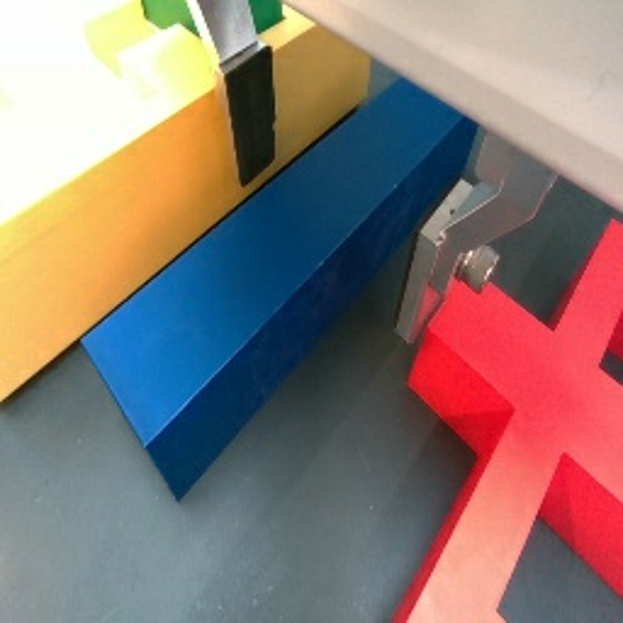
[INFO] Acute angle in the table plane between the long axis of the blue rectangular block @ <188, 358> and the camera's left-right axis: 47 degrees
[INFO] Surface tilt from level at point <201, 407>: 90 degrees
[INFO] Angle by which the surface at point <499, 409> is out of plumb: 1 degree
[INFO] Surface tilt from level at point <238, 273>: 0 degrees
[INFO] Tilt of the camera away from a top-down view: 37 degrees
